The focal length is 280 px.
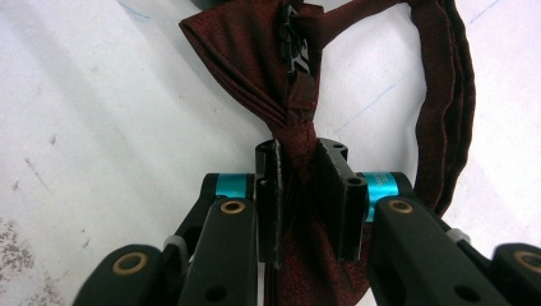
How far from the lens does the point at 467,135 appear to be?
0.098 meters

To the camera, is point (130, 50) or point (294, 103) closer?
point (294, 103)

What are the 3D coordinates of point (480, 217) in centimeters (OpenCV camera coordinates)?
(9.5, 2.9, 12.4)

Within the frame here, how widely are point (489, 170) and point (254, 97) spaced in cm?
11.5

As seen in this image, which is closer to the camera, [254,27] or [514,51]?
[254,27]

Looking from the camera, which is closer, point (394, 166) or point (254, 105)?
point (254, 105)

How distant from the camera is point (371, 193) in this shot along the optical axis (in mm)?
77

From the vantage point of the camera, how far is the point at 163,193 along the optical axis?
11.0 centimetres

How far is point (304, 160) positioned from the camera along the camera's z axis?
0.309 feet

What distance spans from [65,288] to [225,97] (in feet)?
0.313

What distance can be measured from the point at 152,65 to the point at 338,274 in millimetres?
106

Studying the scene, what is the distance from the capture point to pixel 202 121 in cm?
11.4

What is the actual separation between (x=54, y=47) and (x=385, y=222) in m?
0.136

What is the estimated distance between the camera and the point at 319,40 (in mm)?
99

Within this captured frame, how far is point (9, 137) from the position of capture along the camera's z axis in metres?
0.106

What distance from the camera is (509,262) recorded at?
5.3 centimetres

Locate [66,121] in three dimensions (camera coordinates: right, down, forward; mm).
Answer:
(-80, -12, 109)
